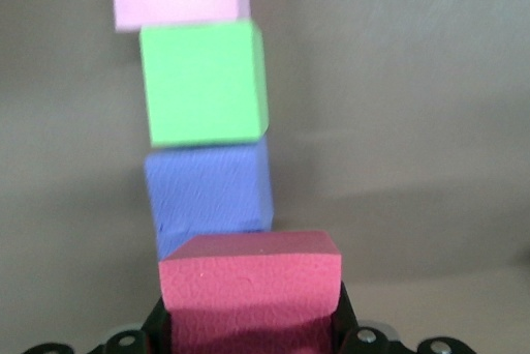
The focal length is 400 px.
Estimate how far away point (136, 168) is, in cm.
27.3
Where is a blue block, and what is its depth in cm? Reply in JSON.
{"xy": [211, 189], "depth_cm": 20.4}
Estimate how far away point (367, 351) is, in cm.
10.6
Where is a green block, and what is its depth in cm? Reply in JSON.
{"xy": [204, 70], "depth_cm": 19.5}
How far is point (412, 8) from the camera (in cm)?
24.8
